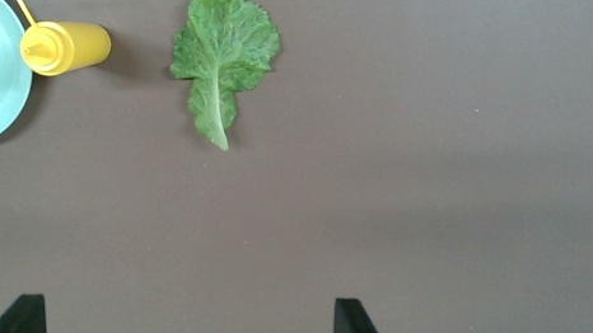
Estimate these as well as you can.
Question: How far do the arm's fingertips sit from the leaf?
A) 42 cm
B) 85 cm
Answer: A) 42 cm

